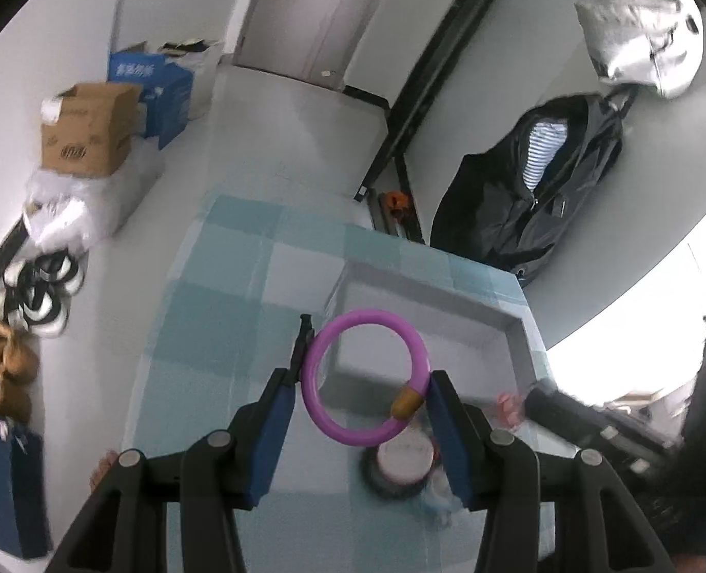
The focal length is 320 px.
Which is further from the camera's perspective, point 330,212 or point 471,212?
point 330,212

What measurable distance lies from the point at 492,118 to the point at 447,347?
2.765 feet

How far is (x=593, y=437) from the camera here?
10.0 cm

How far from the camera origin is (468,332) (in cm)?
29.4

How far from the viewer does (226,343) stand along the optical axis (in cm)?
21.7

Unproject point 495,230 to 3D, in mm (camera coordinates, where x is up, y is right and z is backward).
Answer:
(98, 241, -494)

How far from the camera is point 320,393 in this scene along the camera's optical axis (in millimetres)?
200

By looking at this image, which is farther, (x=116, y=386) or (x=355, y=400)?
(x=116, y=386)

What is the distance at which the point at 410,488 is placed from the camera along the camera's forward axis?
7.33 inches

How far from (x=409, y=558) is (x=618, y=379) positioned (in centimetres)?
68.4

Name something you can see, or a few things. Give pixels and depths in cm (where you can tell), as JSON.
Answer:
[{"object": "grey box", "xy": [520, 341], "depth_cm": 26.6}, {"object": "dark jacket", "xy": [536, 197], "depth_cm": 43.4}, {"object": "round red-rimmed badge", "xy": [404, 456], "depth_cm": 19.7}, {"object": "purple bangle", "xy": [313, 399]}, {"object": "checked tablecloth", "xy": [214, 336], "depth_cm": 21.6}]

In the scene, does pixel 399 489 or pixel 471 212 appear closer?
pixel 399 489

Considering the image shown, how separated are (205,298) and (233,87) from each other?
1841mm

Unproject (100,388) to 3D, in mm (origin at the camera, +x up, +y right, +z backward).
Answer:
(-196, -509, -457)

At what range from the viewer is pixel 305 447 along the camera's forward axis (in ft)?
0.63

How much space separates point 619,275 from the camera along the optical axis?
0.36m

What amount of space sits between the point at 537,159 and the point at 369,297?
35.5cm

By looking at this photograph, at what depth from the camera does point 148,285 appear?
0.64 meters
